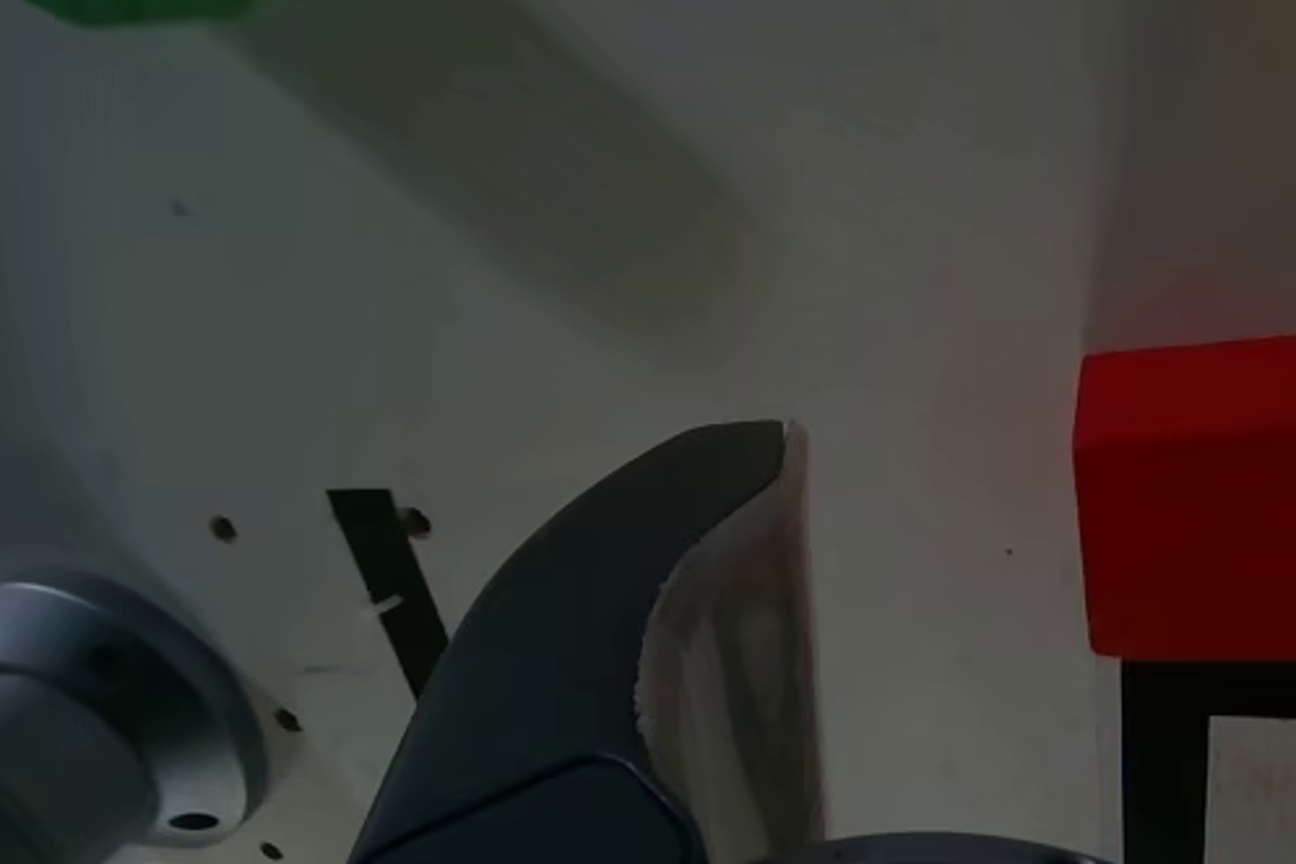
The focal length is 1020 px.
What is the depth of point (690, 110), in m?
0.185
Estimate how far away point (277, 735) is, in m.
0.314
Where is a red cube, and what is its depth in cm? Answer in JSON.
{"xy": [1216, 456], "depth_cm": 14.8}
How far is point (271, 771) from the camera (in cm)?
32.5
